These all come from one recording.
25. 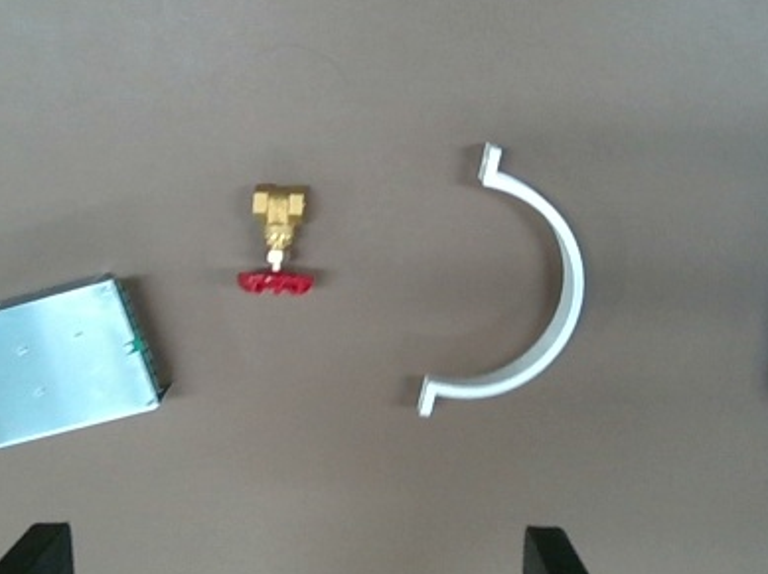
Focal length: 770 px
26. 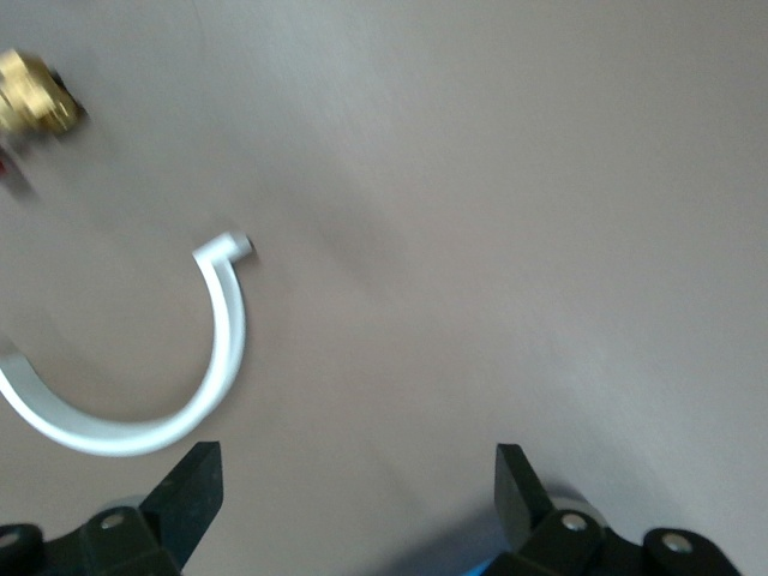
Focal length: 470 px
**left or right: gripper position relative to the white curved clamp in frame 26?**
right

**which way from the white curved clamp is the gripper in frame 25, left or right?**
left

